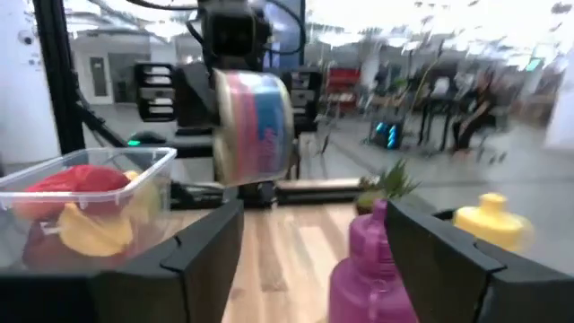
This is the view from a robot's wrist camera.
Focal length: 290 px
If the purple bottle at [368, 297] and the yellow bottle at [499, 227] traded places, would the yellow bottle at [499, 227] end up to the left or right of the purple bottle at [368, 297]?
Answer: left
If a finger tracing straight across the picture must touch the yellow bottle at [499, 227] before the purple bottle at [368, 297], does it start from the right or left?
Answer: right
